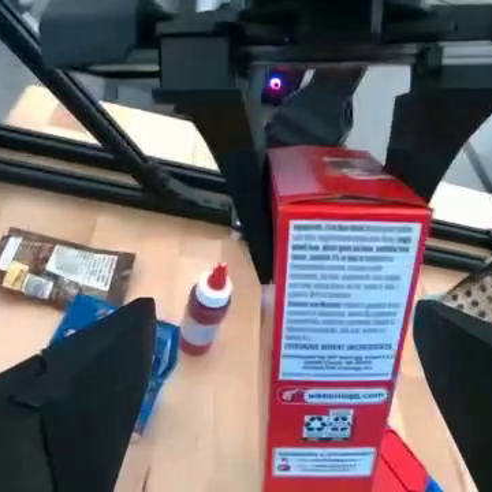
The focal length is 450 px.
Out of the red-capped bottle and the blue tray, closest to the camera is the blue tray.
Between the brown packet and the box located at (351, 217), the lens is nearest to the box.
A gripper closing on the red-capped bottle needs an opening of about 3.3cm.
